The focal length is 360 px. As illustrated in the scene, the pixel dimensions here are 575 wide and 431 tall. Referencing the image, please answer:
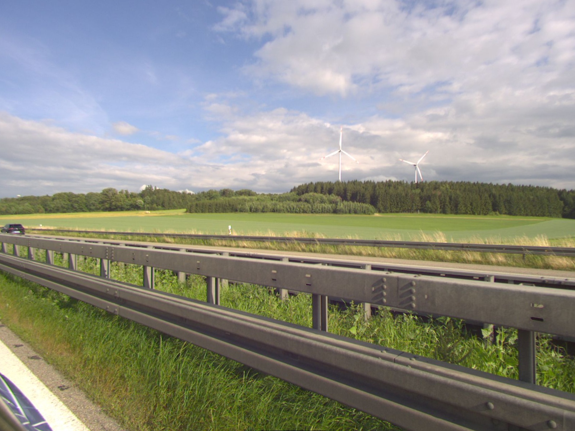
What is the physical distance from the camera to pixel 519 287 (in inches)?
343

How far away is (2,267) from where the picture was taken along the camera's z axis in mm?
7836

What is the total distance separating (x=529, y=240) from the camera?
13.1 metres

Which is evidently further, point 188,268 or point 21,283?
point 188,268

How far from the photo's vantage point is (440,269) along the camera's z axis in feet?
39.9

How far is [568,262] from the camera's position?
12049 mm

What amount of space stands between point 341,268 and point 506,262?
6292mm

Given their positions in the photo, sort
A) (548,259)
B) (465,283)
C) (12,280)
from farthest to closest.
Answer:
1. (548,259)
2. (465,283)
3. (12,280)

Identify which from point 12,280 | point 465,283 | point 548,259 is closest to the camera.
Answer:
point 12,280

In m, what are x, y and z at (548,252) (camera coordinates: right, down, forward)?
(9.27, 1.28, 12.57)

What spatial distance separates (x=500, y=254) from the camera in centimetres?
1393

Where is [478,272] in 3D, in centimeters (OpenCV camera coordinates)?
(602, 175, 1118)

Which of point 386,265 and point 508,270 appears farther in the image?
point 386,265

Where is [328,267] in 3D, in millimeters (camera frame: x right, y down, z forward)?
(1504, 1827, 13011)

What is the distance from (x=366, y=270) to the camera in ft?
40.0

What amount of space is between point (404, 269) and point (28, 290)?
10226 millimetres

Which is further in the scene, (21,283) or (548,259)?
(548,259)

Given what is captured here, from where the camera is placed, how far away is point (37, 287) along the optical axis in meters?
6.69

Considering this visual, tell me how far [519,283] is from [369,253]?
8.27 metres

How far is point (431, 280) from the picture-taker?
9.87m

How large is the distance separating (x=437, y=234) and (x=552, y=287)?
22.2 ft

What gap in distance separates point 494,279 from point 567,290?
1797mm

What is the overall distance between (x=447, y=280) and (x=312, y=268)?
4626 millimetres
